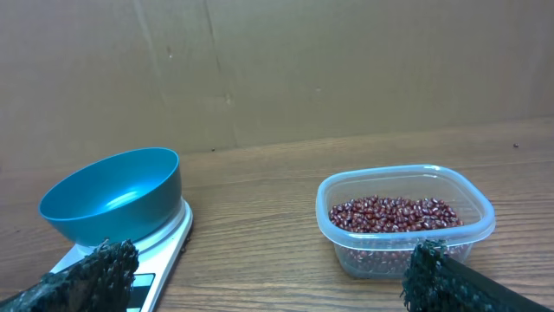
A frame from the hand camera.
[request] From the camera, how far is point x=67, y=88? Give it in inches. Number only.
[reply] 24.7
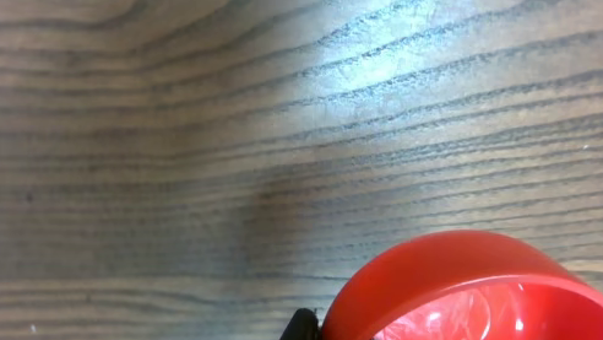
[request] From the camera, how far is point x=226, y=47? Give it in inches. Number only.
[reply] 5.7
